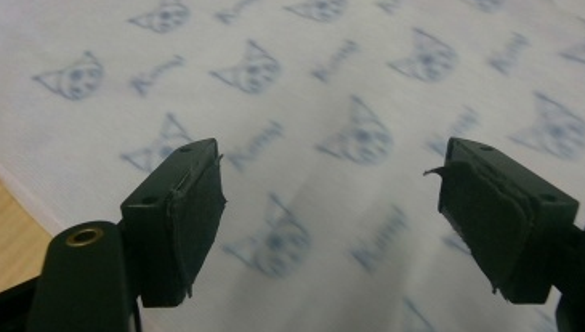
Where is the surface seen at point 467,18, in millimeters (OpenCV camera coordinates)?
(110, -93, 213)

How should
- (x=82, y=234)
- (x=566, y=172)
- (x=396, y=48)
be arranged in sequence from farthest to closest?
1. (x=396, y=48)
2. (x=566, y=172)
3. (x=82, y=234)

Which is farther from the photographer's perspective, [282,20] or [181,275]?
[282,20]

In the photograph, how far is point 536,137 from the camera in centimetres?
17.9

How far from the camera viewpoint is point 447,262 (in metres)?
0.153

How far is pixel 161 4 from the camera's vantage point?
8.55 inches

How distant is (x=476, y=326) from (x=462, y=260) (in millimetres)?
27

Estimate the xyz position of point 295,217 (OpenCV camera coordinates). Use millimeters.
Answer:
(2, 24, 162)

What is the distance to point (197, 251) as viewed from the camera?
3.37 inches

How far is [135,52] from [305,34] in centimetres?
9.8

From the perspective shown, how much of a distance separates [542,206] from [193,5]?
21.5cm

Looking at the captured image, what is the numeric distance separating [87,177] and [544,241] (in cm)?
18.1

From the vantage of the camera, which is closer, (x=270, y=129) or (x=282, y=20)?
(x=270, y=129)

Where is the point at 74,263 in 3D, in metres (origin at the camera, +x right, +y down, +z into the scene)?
(-0.040, 0.018, 0.065)

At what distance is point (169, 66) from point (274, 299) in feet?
0.449

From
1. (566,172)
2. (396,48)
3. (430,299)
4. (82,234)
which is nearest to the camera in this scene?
(82,234)

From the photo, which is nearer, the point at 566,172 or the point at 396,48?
the point at 566,172

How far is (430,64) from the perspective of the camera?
7.82 inches

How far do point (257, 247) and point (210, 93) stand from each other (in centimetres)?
8.7

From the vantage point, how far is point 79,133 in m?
0.180

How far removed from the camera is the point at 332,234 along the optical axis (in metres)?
0.159

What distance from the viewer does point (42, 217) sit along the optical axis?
162mm

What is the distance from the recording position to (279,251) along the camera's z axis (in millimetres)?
156
